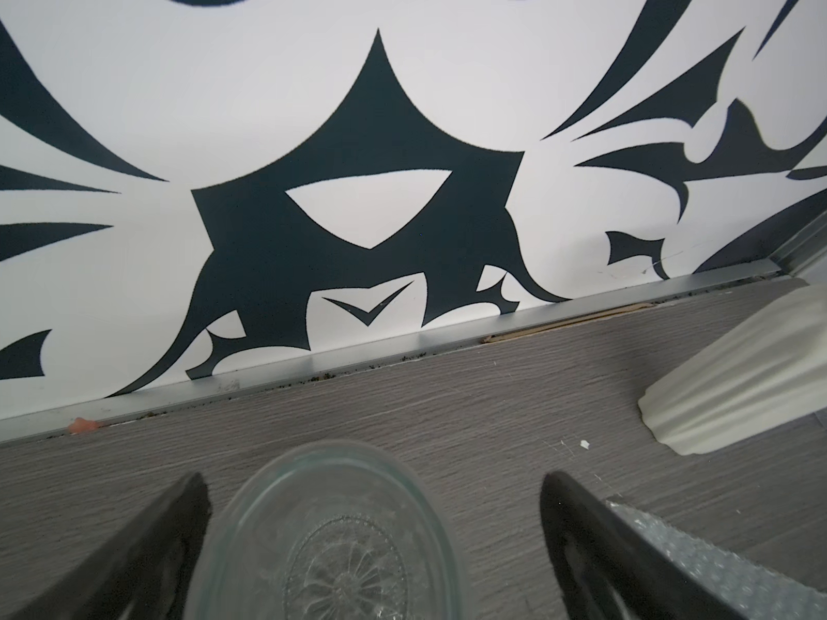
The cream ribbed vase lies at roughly 22 centimeters from the camera.
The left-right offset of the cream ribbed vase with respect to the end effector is 26 centimeters right.
